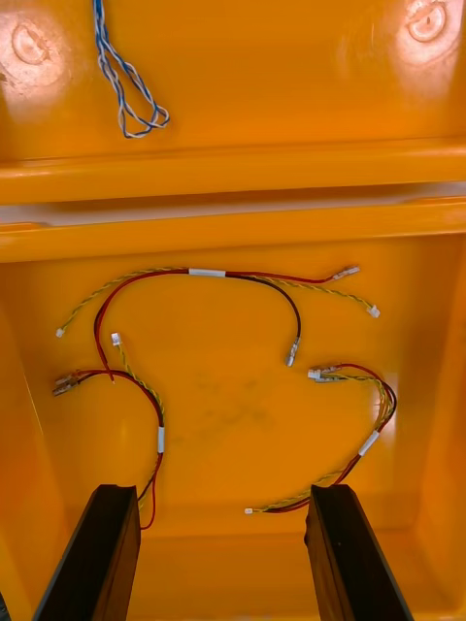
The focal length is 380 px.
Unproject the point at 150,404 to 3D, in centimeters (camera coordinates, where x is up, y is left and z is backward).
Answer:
(-6.9, 5.4, -28.3)

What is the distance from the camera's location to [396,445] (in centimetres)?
30.0

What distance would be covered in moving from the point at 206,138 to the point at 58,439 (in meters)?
0.243

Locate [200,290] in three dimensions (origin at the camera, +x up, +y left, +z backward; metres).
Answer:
(0.013, 0.016, -0.250)

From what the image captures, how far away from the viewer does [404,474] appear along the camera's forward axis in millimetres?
311

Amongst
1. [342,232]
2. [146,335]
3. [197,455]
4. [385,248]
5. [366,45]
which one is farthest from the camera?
[197,455]

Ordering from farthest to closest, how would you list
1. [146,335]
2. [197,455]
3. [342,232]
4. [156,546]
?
[156,546]
[197,455]
[146,335]
[342,232]

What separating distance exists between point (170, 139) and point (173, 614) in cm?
33.3

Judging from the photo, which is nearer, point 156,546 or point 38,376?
point 38,376

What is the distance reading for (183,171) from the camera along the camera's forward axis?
0.164 metres

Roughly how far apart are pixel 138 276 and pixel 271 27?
0.156m

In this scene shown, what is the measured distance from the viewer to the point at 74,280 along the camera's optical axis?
24.7 cm

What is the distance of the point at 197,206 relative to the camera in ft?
0.688

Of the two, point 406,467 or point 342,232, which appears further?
point 406,467

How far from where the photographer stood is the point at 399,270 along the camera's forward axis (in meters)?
0.246

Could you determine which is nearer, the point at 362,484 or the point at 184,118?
the point at 184,118

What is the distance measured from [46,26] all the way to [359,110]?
0.172 m

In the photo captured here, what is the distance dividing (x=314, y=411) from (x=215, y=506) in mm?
122

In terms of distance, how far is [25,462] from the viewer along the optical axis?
10.76 inches

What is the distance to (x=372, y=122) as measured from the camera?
0.705ft

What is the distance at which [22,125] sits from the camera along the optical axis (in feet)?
0.702

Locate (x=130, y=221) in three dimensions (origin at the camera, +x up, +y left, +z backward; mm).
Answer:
(40, 42, -171)

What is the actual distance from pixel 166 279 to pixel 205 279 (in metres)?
0.025
